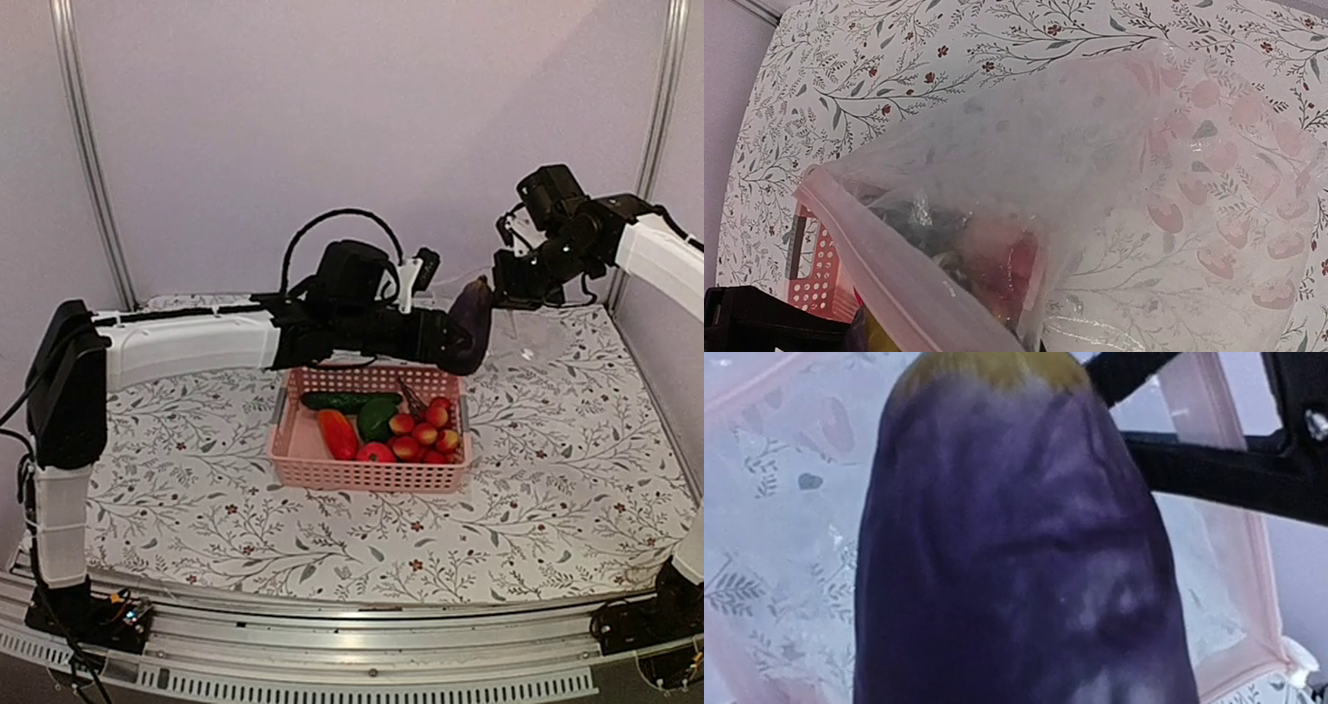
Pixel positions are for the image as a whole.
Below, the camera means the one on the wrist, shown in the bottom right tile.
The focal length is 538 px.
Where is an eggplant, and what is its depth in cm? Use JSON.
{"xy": [1021, 642], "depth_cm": 7.2}
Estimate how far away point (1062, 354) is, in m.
0.091
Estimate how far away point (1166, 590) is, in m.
0.083
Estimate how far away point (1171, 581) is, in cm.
8.5
